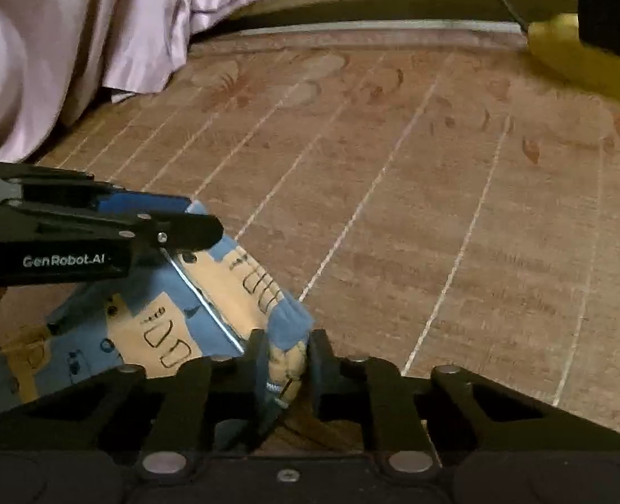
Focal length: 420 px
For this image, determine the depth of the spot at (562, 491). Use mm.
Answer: Roughly 45 mm
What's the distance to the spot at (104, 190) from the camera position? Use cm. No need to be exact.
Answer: Roughly 20 cm
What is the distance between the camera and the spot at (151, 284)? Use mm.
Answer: Roughly 211 mm
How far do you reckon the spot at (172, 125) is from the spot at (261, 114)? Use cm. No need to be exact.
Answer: Roughly 10 cm
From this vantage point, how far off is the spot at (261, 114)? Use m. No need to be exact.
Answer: Roughly 0.32 m
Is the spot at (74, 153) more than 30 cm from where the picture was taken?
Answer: Yes
